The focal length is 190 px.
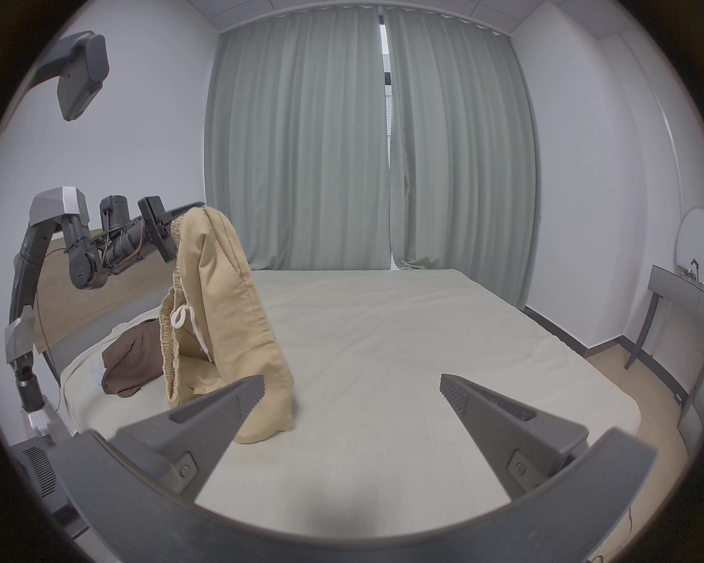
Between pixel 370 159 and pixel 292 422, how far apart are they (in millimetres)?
1485

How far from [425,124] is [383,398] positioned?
160.4 centimetres

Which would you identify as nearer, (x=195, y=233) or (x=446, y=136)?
(x=195, y=233)

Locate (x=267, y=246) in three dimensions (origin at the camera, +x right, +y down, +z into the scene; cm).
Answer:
(-67.6, -29.1, 145.0)

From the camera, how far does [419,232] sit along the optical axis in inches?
52.81

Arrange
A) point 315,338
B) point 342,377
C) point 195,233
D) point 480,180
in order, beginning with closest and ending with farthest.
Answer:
point 195,233
point 342,377
point 315,338
point 480,180

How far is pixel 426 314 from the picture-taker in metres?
0.741

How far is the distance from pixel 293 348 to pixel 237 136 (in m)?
1.664

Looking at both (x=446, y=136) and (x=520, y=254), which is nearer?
(x=446, y=136)

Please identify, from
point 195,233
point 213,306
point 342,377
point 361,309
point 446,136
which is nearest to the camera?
point 195,233

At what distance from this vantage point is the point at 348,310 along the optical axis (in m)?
0.806

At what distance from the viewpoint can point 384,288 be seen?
1.059 m

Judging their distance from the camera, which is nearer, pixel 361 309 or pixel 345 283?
pixel 361 309

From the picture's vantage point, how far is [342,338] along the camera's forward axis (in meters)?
0.607

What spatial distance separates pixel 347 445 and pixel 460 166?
1676 millimetres

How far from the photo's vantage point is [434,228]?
52.35 inches

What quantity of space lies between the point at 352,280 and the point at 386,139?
3.427 ft

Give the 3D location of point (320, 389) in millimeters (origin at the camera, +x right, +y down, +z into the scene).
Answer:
(-73, 250, 405)

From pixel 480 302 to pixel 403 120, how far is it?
1.328 meters

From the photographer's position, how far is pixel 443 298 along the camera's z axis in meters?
0.887

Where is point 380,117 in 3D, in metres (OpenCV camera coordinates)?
(0.207, -1.190, 1.102)

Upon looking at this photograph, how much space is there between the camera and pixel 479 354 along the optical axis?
48.0 cm

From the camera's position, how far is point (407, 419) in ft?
1.045
